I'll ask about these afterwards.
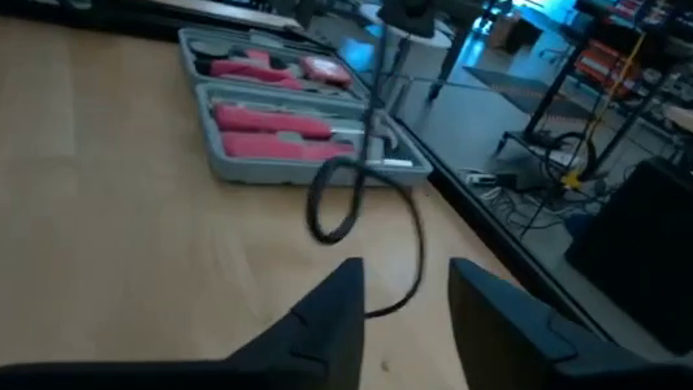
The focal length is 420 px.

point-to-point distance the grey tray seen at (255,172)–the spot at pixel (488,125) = 296.4 cm
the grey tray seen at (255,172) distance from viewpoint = 32.0 cm
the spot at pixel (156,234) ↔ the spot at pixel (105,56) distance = 24.8 cm
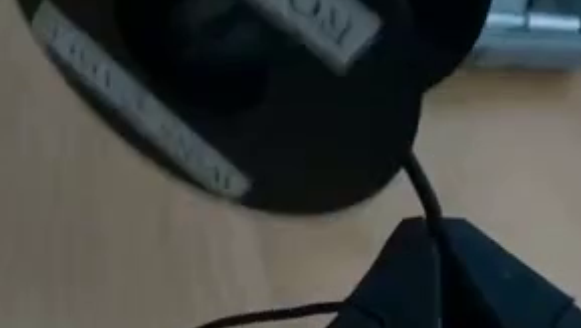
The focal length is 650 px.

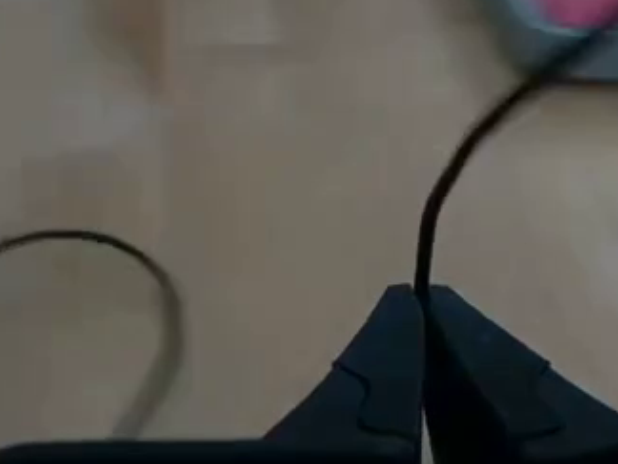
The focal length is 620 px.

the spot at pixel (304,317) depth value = 16.1 cm
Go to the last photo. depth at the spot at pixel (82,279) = 16.6 cm
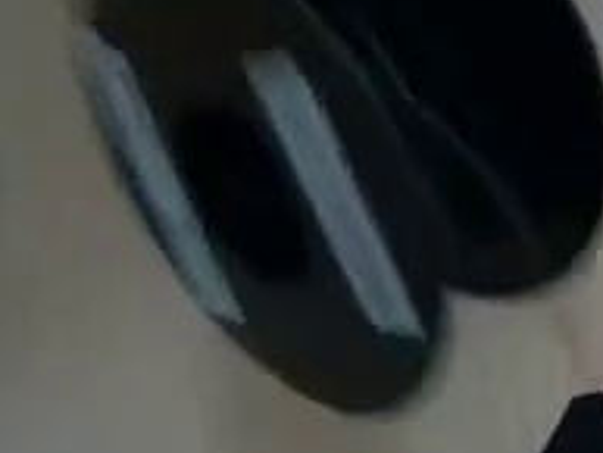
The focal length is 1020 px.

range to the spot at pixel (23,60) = 25.3 cm
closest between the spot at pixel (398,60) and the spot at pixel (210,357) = The spot at pixel (398,60)
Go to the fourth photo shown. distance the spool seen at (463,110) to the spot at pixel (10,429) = 13.1 cm
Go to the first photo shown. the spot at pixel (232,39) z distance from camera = 50.4 cm
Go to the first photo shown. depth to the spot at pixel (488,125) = 303.0 cm
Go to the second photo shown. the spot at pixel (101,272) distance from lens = 21.8 cm
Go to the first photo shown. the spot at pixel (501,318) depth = 7.1 cm
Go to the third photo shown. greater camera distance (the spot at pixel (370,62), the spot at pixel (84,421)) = The spot at pixel (370,62)
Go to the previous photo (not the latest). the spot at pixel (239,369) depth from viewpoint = 15.2 cm
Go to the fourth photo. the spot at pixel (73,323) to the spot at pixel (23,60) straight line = 6.4 cm
